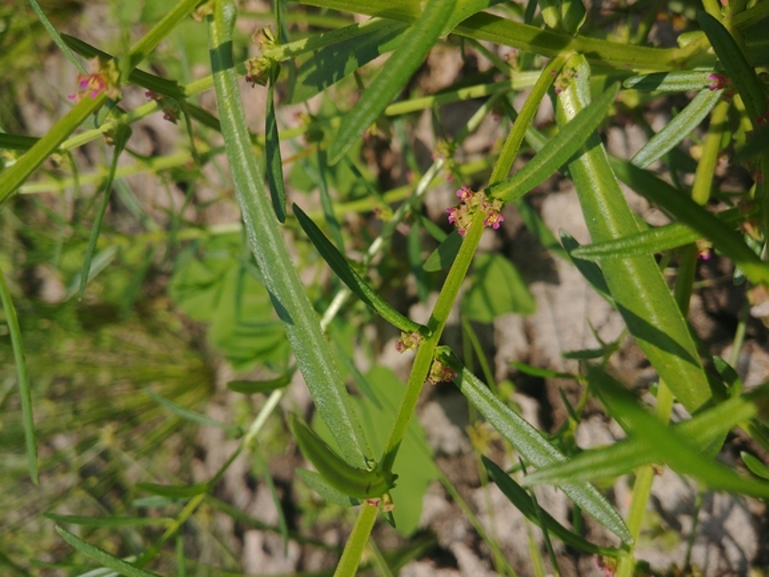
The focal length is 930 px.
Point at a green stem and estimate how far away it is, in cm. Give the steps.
Pixel: (435, 339)
Edges: (384, 467), (480, 213)
Apparent span = sqrt((480 - 384)^2 + (467 - 213)^2) = 272 px
Physical span ≈ 3.6 cm
Depth = focal length * physical span / apparent span = 930 * 3.6 / 272 = 12.3 cm
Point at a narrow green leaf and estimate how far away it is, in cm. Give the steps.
Pixel: (631, 272)
Edges: (572, 59), (692, 411)
Apparent span = sqrt((692 - 572)^2 + (411 - 59)^2) = 372 px
Physical span ≈ 5.1 cm
Depth = focal length * physical span / apparent span = 930 * 5.1 / 372 = 12.8 cm
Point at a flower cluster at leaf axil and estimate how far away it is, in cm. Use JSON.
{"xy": [472, 208], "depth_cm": 12.7}
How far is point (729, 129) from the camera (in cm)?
16.3
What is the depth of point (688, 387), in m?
0.126
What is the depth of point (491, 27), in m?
0.124
